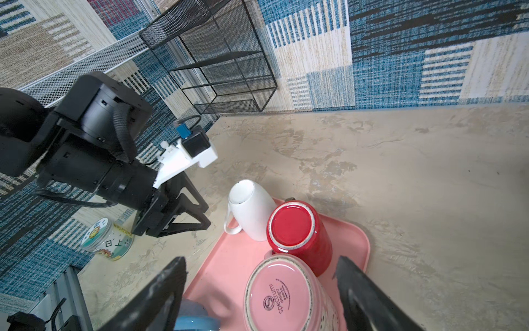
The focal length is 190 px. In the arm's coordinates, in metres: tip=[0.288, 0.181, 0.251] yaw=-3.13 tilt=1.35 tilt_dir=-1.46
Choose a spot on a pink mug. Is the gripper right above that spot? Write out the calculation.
Pink mug: pixel (281, 298)
Spot straight below the gripper: (312, 323)
Error right in the image ≈ -0.029 m
Error up in the image ≈ 0.022 m
Image right, in the arm's axes = (cos(yaw), sin(yaw)) = (cos(-3.13), sin(-3.13)) = (-1.000, -0.012)
Image up, in the arm's axes = (-sin(yaw), cos(yaw)) = (0.012, -1.000)
Move = error right * image right + error up * image up = -0.029 * (-1.000, -0.012) + 0.022 * (0.012, -1.000) = (0.029, -0.022) m
Target = tip + move = (0.288, 0.181) + (0.029, -0.022) = (0.317, 0.159) m
Length of the move = sqrt(0.029^2 + (-0.022)^2) = 0.036 m
Lined up (within 0.02 m)? 0.036 >= 0.02, so no
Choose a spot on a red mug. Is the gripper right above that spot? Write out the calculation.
Red mug: pixel (295, 226)
Spot straight below the gripper: (312, 323)
Error right in the image ≈ -0.009 m
Error up in the image ≈ 0.109 m
Image right, in the arm's axes = (cos(yaw), sin(yaw)) = (cos(-3.13), sin(-3.13)) = (-1.000, -0.012)
Image up, in the arm's axes = (-sin(yaw), cos(yaw)) = (0.012, -1.000)
Move = error right * image right + error up * image up = -0.009 * (-1.000, -0.012) + 0.109 * (0.012, -1.000) = (0.010, -0.109) m
Target = tip + move = (0.288, 0.181) + (0.010, -0.109) = (0.298, 0.072) m
Length of the move = sqrt(0.010^2 + (-0.109)^2) = 0.109 m
Lined up (within 0.02 m)? 0.109 >= 0.02, so no
